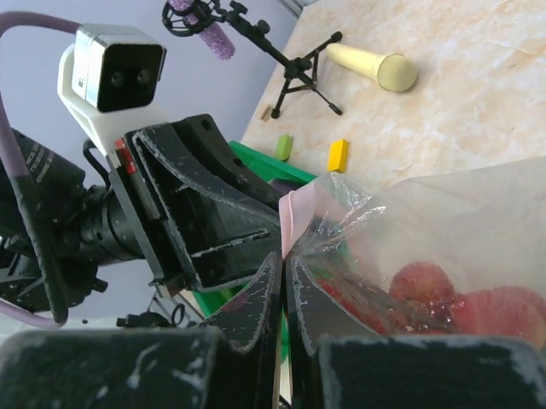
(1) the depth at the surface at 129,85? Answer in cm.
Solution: Close to 22 centimetres.
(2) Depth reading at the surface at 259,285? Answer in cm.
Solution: Roughly 11 centimetres from the viewpoint.
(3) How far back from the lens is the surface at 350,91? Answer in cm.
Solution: About 59 centimetres from the camera.
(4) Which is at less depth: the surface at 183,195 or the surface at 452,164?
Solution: The surface at 183,195, by the look of it.
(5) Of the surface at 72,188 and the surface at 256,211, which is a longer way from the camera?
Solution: Probably the surface at 72,188.
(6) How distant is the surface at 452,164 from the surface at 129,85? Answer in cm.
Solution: approx 32 centimetres
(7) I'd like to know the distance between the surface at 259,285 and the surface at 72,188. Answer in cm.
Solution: About 20 centimetres, straight-line.
